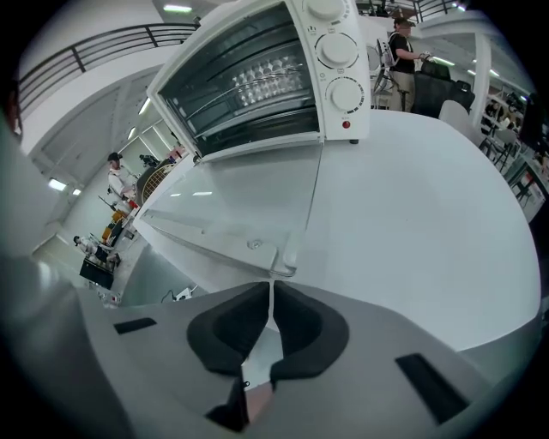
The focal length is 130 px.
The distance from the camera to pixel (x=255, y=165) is 25.2 cm.
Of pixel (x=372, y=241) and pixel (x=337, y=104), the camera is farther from pixel (x=337, y=104).
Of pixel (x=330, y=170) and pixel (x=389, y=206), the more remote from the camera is pixel (x=330, y=170).
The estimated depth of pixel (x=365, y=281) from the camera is 9.5 cm.
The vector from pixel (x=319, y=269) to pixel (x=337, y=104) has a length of 21.5 cm.
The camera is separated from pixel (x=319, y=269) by 11.6 cm.
